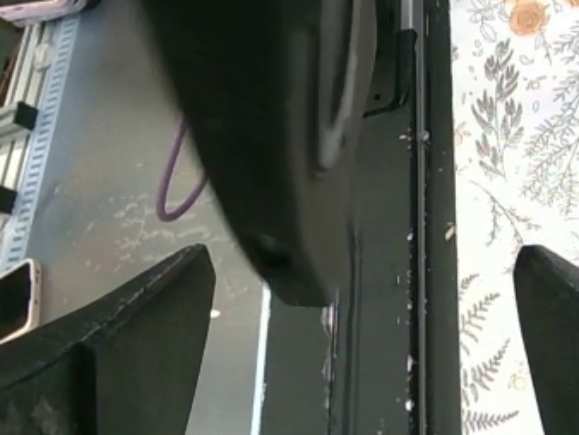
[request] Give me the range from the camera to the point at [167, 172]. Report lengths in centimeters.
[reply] 64.1 cm
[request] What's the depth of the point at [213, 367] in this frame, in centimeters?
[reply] 54.1 cm
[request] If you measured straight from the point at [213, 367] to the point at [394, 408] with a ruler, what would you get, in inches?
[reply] 6.4 in
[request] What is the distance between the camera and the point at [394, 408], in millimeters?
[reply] 439 mm
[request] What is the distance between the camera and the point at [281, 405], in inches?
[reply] 19.3 in
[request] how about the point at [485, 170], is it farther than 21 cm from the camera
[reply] Yes
